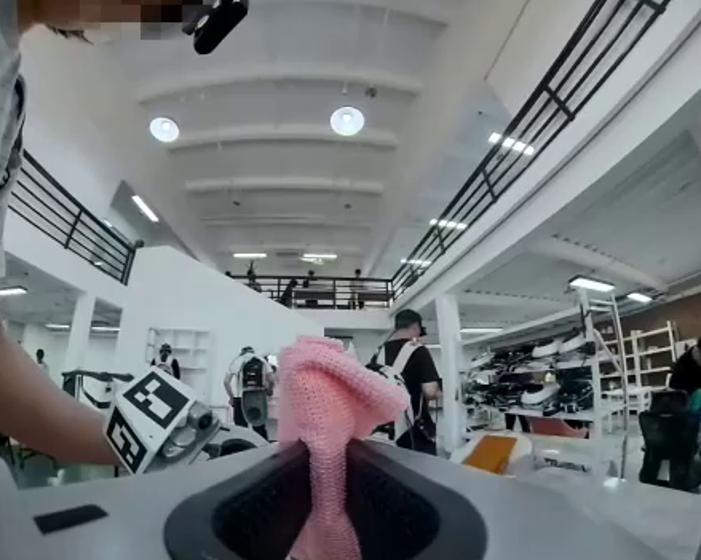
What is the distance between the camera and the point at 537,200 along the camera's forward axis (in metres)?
1.97

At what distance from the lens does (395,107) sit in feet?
15.72

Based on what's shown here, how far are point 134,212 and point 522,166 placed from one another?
830.4 cm

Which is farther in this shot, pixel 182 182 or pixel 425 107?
pixel 182 182

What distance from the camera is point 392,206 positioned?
6551mm

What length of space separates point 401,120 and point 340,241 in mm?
4450

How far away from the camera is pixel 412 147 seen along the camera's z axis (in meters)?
5.16

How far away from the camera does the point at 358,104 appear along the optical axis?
4.70 metres

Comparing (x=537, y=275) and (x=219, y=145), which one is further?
(x=219, y=145)

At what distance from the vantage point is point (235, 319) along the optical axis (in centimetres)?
383.4

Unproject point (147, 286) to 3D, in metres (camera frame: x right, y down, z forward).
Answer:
(-3.811, -0.017, 3.695)

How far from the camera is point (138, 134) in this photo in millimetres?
3902

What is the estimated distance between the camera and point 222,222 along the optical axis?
7146 mm

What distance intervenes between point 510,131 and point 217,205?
7034 mm

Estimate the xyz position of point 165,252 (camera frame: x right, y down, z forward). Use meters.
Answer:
(-3.608, -0.661, 4.021)

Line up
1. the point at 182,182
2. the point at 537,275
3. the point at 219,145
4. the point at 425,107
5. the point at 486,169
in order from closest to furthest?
1. the point at 486,169
2. the point at 537,275
3. the point at 425,107
4. the point at 219,145
5. the point at 182,182

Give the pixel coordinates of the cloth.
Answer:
(331,393)

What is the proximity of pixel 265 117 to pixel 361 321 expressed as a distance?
201.50 inches
